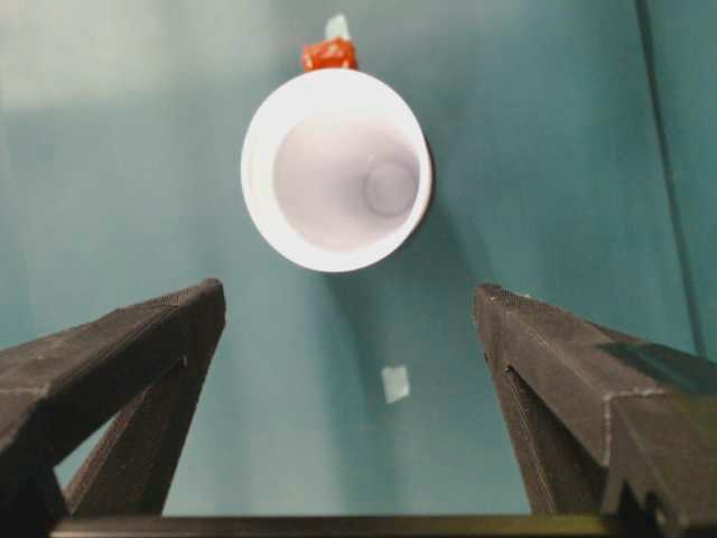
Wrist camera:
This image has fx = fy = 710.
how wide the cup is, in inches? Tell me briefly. The cup measures 2.9 inches across.
